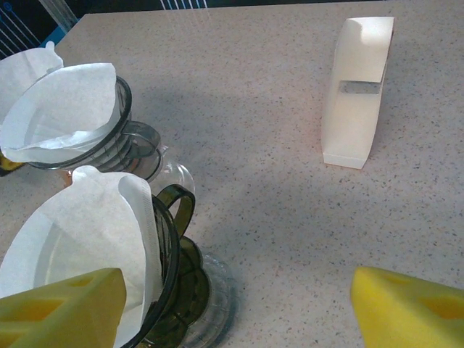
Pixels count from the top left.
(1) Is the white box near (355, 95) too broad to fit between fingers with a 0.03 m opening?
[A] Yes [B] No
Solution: A
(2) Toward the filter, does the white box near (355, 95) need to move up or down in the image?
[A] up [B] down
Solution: B
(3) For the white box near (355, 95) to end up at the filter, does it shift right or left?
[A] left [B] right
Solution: A
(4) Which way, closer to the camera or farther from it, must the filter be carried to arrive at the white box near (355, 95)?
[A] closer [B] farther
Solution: B
